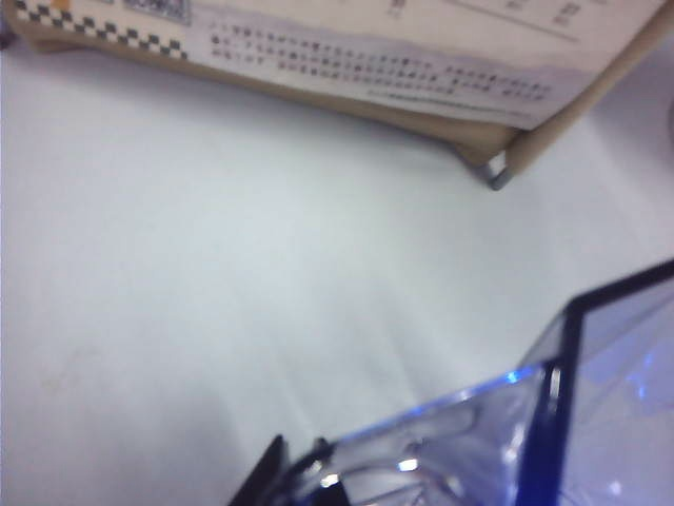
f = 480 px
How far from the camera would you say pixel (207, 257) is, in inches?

approximately 6 in

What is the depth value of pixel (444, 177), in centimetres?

approximately 19 cm

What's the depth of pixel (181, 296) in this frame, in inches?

approximately 6 in

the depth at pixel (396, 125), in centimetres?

approximately 19 cm

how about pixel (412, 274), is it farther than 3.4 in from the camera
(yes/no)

yes

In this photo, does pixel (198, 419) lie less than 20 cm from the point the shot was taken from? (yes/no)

yes

